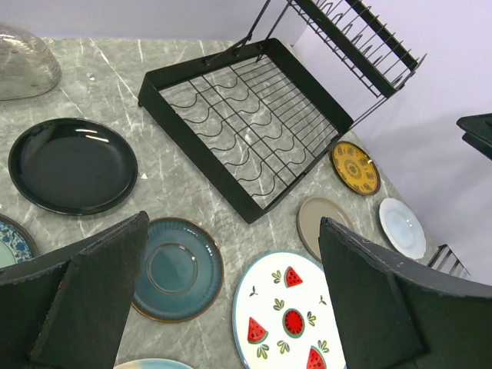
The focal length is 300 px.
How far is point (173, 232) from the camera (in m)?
0.426
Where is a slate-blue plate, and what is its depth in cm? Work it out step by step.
Pixel: (175, 267)
Edge pixels: (171, 322), (192, 223)
Span in pixels = √((192 - 171)² + (322 - 223)²) = 101 px
Actual span ≈ 13.6 cm
Distance from the camera = focal length · actual span / span in pixels = 300 · 13.6 / 101 = 40.4 cm
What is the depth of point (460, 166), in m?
0.701
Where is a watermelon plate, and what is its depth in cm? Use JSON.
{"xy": [287, 314], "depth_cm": 45.2}
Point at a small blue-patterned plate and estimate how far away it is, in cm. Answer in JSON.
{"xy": [11, 242], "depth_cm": 33.0}
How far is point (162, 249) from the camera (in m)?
0.410
